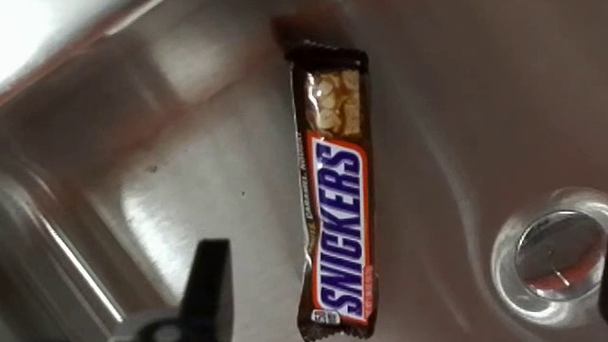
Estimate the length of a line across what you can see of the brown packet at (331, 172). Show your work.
True span ≈ 12.2 cm
Edges: (326, 46), (338, 331)
Apparent span = √((338 − 326)² + (331 − 46)²) = 285 px
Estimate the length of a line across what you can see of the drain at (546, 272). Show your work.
True span ≈ 6.7 cm
Edges: (525, 319), (585, 189)
Apparent span = √((585 − 525)² + (319 − 189)²) = 143 px
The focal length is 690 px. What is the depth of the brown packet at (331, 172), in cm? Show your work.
Depth = focal length × true span ÷ apparent span = 690 × 12.2 ÷ 285 = 29.5 cm
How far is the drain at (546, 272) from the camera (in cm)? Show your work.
Depth = focal length × true span ÷ apparent span = 690 × 6.7 ÷ 143 = 32.3 cm
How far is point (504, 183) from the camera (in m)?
0.309
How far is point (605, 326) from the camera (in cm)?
32.5
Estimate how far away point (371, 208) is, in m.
0.288
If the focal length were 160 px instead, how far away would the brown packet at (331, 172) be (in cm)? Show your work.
Depth = focal length × true span ÷ apparent span = 160 × 12.2 ÷ 285 = 6.8 cm
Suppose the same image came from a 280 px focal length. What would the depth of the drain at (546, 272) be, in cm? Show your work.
Depth = focal length × true span ÷ apparent span = 280 × 6.7 ÷ 143 = 13.1 cm
